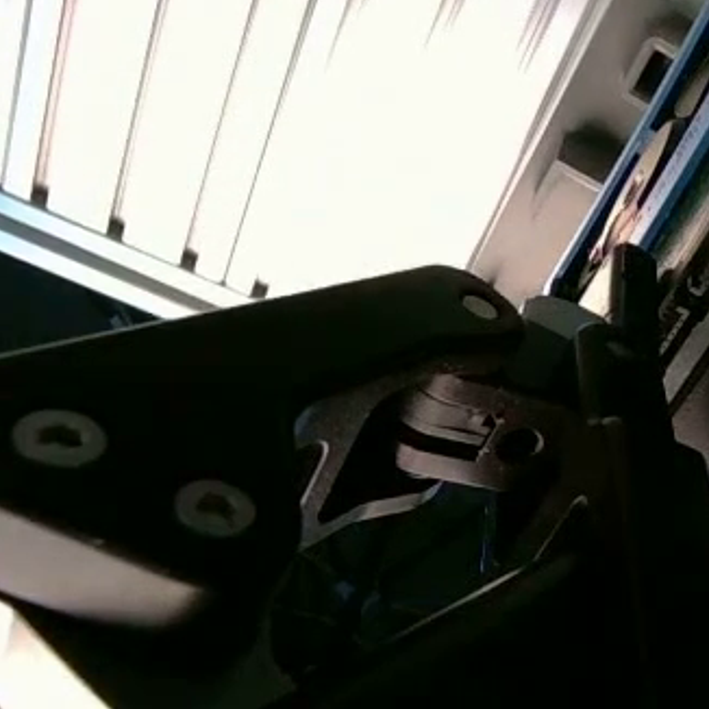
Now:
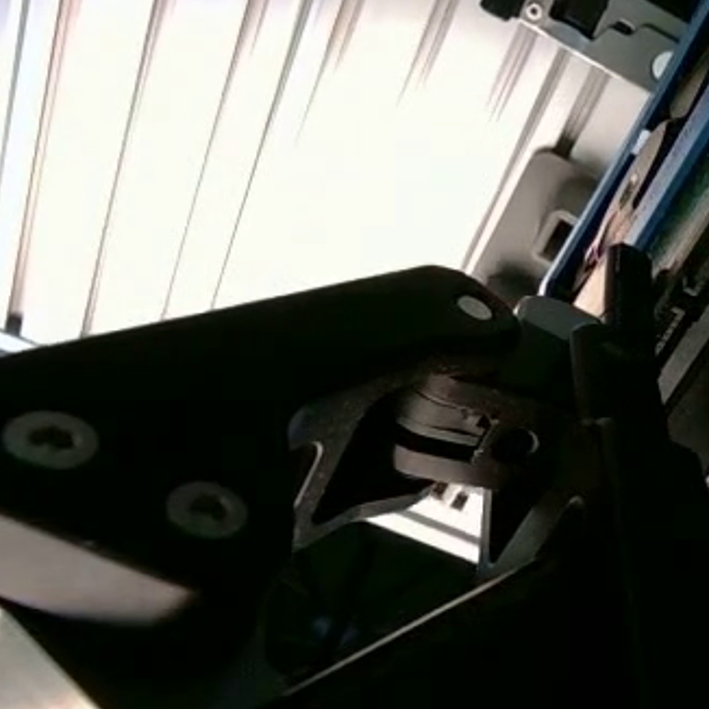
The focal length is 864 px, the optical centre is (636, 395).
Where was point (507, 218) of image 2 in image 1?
[585, 70]
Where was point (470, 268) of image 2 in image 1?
[543, 129]
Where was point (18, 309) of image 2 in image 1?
[44, 182]
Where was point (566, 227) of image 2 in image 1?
[661, 62]
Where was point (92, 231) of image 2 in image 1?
[127, 87]
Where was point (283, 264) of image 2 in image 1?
[337, 125]
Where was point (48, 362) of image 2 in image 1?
on the gripper
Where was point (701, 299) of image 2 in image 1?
moved
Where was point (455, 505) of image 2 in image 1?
hidden
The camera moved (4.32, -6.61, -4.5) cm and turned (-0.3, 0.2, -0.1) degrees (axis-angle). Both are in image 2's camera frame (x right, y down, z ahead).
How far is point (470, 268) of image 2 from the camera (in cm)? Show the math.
Same point in image 1: (543, 129)
Lens distortion: small
Corrected for the turn = (543, 129) rotated by (0.3, -0.2, 0.1) degrees = (540, 124)
Parallax in y = 124 − 268 = -144 px
Pixels from centre = 124 − 395 = -271 px
Depth = (focal length × move down − pixels from centre × move ahead) ÷ parallax = (864 × (-6.61) − (-271) × (-4.5)) ÷ (-144) = (-5711.04 − 1219.5) ÷ (-144) = -6930.54 ÷ (-144) = 48.1 cm
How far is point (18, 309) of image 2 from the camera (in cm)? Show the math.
Same point in image 1: (44, 182)
Lens distortion: too large to triangulate
Depth ≈ 49.1 cm
